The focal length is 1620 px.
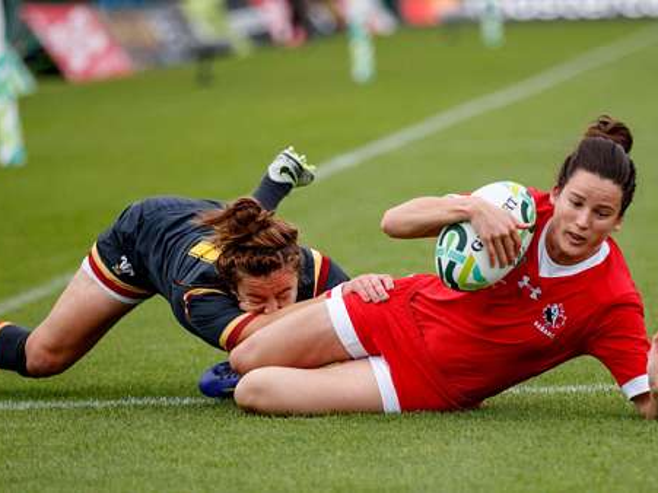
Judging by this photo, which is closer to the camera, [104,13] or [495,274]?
[495,274]

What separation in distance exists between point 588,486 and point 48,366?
2960 millimetres

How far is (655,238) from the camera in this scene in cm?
1174

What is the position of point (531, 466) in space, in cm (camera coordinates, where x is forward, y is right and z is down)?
(568, 71, 77)

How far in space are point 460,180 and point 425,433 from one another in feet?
29.8

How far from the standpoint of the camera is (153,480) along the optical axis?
563cm

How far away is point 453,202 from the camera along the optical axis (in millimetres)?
6114

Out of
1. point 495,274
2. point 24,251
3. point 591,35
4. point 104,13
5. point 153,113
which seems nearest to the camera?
point 495,274

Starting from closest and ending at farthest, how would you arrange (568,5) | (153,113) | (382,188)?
(382,188)
(153,113)
(568,5)

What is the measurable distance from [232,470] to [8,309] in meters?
4.32

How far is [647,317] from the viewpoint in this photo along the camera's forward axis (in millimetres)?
8905

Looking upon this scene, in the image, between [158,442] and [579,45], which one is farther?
[579,45]

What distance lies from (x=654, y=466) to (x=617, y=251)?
1.07m

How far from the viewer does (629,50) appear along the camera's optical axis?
35113 mm

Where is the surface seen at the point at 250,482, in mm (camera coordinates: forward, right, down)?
(5551, -270, 809)

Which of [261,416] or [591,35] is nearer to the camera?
[261,416]

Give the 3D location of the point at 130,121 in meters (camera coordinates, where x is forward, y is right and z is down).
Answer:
(22.11, -2.72, -1.71)

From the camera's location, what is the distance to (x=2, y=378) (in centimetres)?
786

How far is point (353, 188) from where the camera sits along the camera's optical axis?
1487 centimetres

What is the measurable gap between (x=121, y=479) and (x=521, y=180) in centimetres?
985

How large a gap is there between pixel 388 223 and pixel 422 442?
853 millimetres

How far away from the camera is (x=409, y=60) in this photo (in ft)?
111

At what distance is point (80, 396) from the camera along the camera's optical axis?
7.33m
